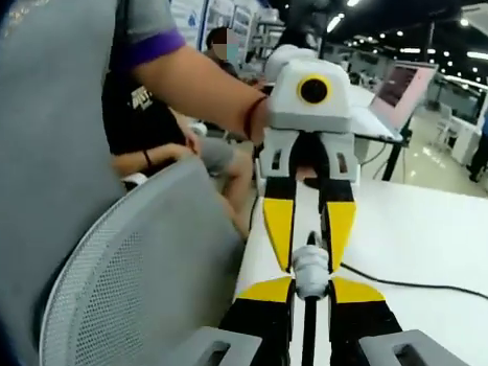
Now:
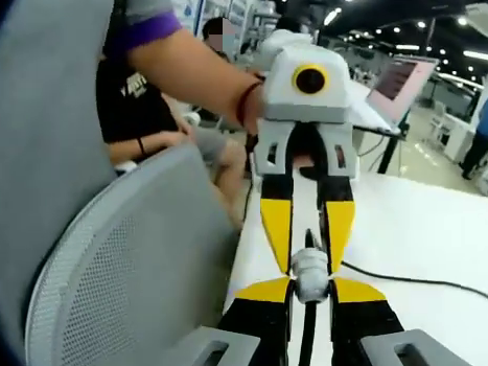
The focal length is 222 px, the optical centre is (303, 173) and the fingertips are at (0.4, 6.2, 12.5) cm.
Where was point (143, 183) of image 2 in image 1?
[152, 196]
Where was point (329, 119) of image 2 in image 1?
[332, 129]
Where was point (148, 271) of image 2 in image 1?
[159, 278]
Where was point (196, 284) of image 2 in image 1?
[205, 291]
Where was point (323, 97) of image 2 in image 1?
[326, 107]
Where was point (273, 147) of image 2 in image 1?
[277, 154]
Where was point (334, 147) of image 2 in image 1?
[336, 155]
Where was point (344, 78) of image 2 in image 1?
[345, 89]
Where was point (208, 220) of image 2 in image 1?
[216, 229]
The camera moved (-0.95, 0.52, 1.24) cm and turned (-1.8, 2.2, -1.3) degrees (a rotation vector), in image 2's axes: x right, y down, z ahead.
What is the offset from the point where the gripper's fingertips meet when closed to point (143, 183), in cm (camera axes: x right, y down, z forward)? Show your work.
Same point in image 1: (152, 196)
Lens distortion: too large to triangulate
Estimated depth ≈ 19.9 cm
Right of the camera ≈ -17.6 cm
Down from the camera ≈ 1.1 cm
Offset = (right, down, depth) − fingertips = (-17.6, 1.1, 19.9) − (0.4, 6.2, 12.5) = (-18.0, -5.1, 7.4) cm
If I closed now, would that point be between the fingertips? no
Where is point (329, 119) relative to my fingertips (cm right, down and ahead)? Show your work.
Same point in image 1: (332, 129)
Lens distortion: small
Corrected for the turn = (332, 129) rotated by (1.8, -2.2, 1.3) degrees = (325, 122)
Parallax in x = 325 − 329 = -4 px, too small to triangulate
Estimated depth ≈ 19.5 cm
Right of the camera = (x − centre x) × depth ÷ focal length = (329 − 303) × 19.5 ÷ 222 = 2.3 cm
Down from the camera = (y − centre y) × depth ÷ focal length = (119 − 173) × 19.5 ÷ 222 = -4.7 cm
Offset = (right, down, depth) − fingertips = (2.3, -4.7, 19.5) − (0.4, 6.2, 12.5) = (1.9, -10.9, 7.0) cm
If I closed now, would that point be between the fingertips? no
